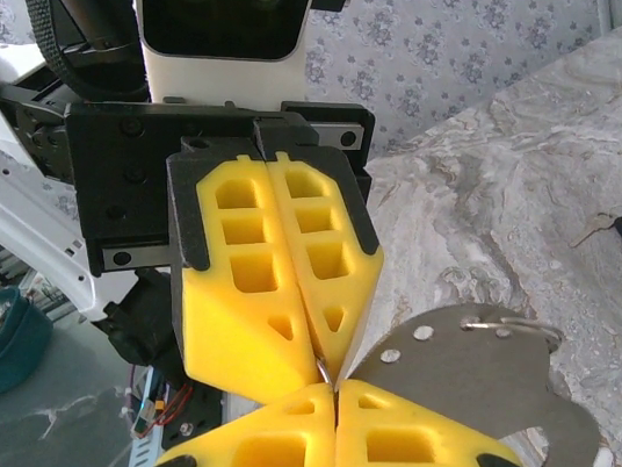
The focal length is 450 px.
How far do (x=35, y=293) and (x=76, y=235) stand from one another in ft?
1.49

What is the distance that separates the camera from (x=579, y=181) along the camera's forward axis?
48.0 centimetres

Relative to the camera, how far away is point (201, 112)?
0.14 meters

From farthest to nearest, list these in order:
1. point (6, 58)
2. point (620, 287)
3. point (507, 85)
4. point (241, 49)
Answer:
1. point (507, 85)
2. point (620, 287)
3. point (6, 58)
4. point (241, 49)

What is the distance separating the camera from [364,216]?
12.4 cm

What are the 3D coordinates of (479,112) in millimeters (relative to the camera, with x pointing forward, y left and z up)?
(681, -258, 185)

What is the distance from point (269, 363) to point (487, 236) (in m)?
0.44

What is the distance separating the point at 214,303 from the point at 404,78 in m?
0.70

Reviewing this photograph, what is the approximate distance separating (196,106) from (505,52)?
72.7 centimetres

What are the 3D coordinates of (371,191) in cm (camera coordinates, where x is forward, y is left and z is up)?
(66.4, -9.0, 6.2)

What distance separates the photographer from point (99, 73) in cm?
19.6

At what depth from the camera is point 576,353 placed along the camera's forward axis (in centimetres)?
35.1

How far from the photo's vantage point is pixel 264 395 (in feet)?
0.34

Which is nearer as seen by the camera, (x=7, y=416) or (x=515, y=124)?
(x=515, y=124)

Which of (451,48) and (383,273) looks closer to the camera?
(383,273)

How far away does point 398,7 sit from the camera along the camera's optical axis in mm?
666

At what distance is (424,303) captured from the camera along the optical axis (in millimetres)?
465

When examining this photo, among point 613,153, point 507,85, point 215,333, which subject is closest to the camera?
point 215,333

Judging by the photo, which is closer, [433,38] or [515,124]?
[515,124]

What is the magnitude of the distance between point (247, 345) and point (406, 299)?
0.40 meters

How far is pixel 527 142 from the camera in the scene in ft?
1.88

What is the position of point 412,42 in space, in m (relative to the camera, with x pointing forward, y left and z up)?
(0.696, -0.158, 0.297)

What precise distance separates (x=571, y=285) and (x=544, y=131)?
26.0cm
